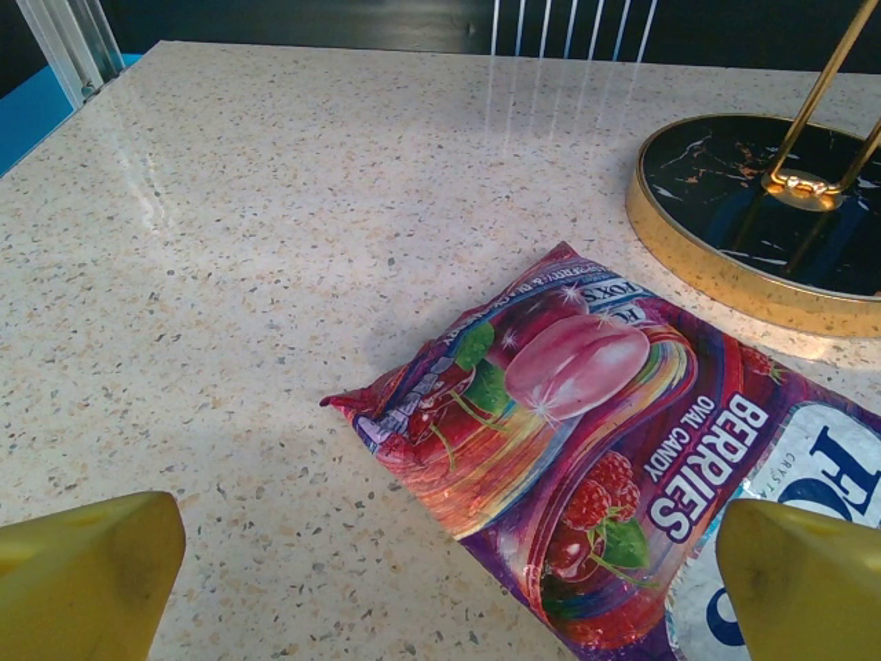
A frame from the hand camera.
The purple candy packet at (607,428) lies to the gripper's right.
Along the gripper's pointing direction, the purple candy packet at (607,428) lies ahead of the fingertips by fifty-six millimetres.
